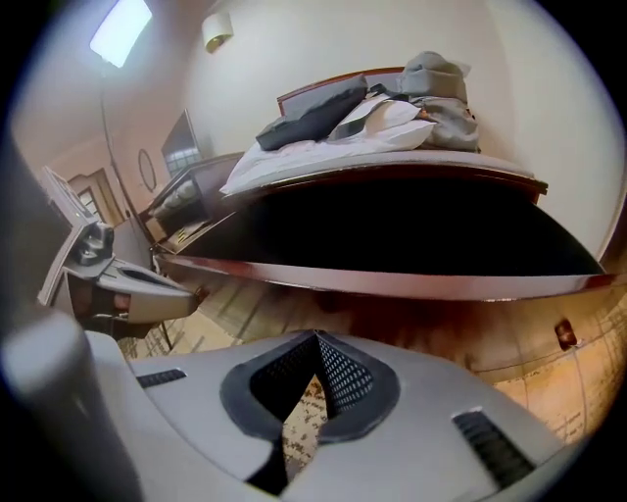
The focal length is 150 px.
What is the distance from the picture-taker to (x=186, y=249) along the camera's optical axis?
291 mm

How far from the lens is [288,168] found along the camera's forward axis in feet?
1.327

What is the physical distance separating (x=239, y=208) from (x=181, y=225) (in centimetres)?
120.2

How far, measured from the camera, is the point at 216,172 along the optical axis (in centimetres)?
75.5

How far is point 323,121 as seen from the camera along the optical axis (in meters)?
0.403

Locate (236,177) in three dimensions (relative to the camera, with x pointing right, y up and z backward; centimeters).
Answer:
(-33.8, 34.0, -56.9)

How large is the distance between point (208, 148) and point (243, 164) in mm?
938

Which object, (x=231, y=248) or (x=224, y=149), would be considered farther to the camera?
(x=224, y=149)

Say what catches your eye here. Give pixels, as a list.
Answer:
- ceiling lamp (120, 28)

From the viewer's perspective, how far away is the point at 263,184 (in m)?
0.367

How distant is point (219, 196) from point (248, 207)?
0.622 m

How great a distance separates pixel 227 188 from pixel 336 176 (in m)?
0.526

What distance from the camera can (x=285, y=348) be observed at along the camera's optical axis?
7.6cm

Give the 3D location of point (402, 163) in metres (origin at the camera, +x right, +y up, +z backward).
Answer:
(0.169, 0.175, -0.232)

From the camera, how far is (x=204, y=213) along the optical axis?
82.4cm

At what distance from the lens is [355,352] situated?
0.238ft

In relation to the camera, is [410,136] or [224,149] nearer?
[410,136]
